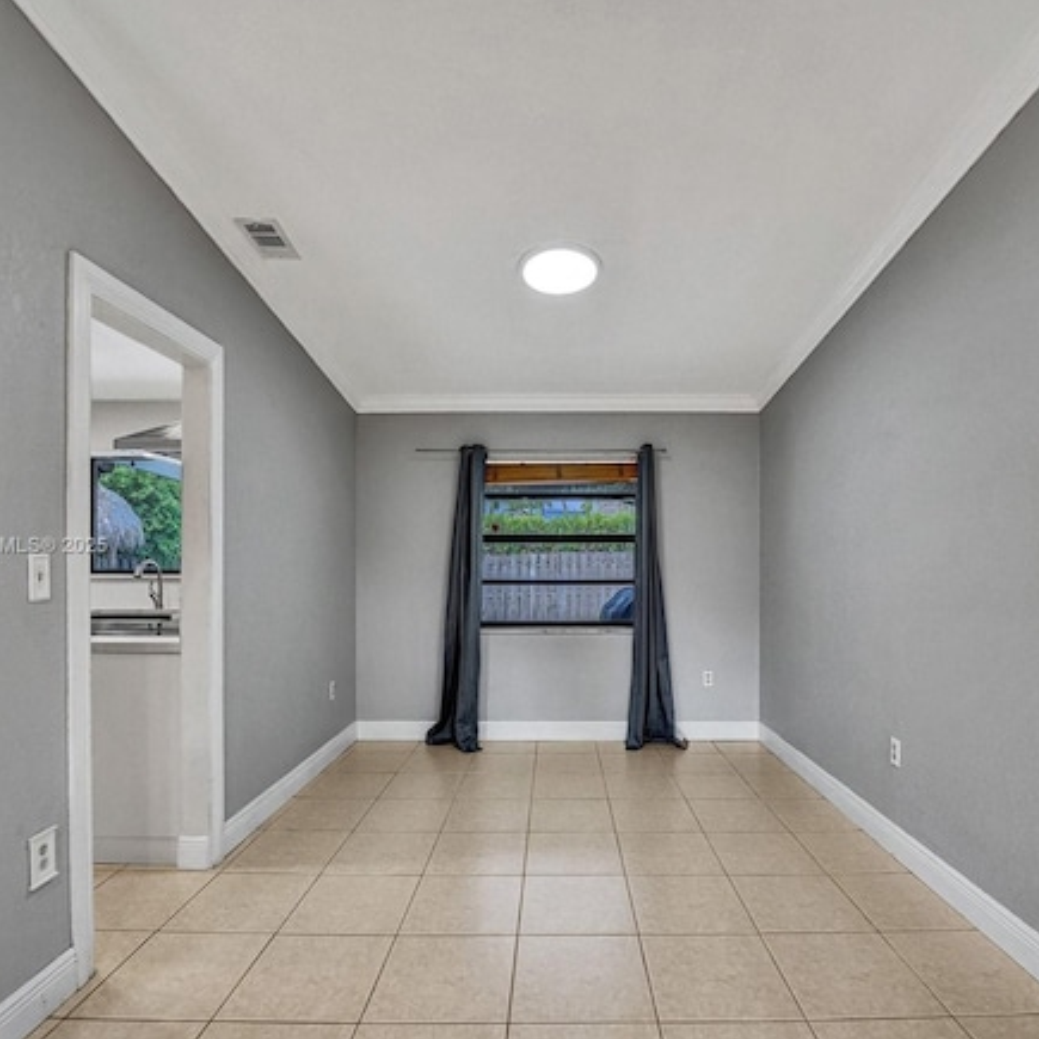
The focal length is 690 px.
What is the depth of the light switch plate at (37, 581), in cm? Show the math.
Endpoints: (38, 553), (39, 603)
Actual span: about 12.2 cm
Span in pixels = sqrt((39 - 38)^2 + (603 - 553)^2) = 50 px
Distance = focal length * actual span / span in pixels = 690 * 12.2 / 50 = 168.4 cm
